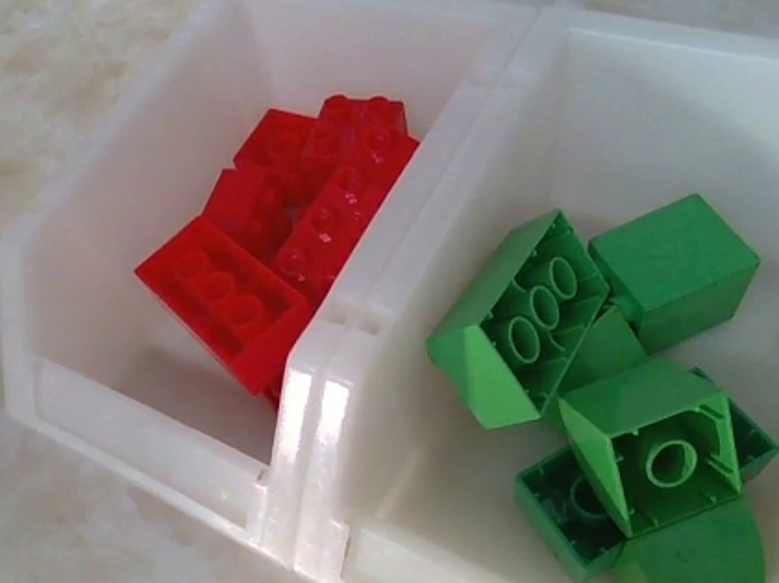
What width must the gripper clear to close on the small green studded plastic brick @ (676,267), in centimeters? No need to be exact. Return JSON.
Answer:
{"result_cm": 4}
